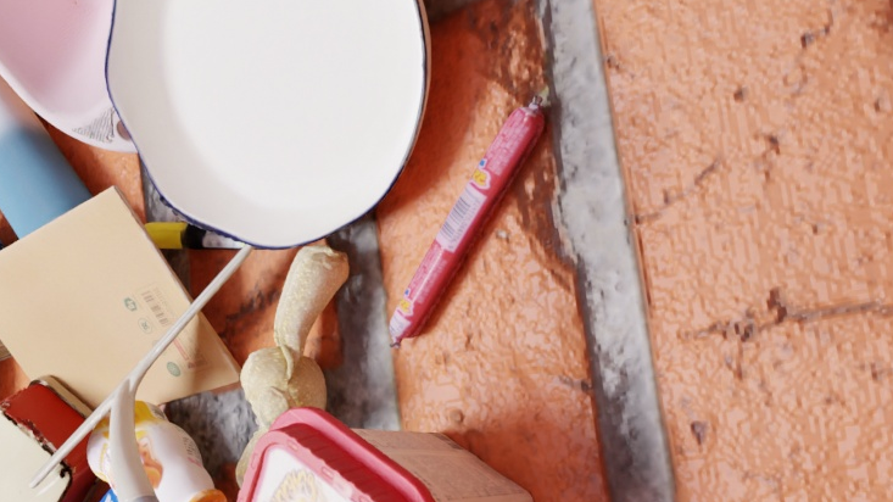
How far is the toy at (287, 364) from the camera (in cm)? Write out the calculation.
Edge pixels: (323, 242), (238, 486)
True size parallel to the image plane ≈ 15.1 cm
Size in the image = √((323 - 238)² + (486 - 242)²) = 258 px
Focal length ≈ 1120 px
Distance from the camera = focal length · true size / size in the image = 1120 · 15.1 / 258 = 65.6 cm
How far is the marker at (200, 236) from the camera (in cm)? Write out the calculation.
Edge pixels: (152, 241), (242, 241)
True size parallel to the image plane ≈ 5.9 cm
Size in the image = 242 - 152 = 90 px
Distance from the camera = focal length · true size / size in the image = 1120 · 5.9 / 90 = 73.4 cm
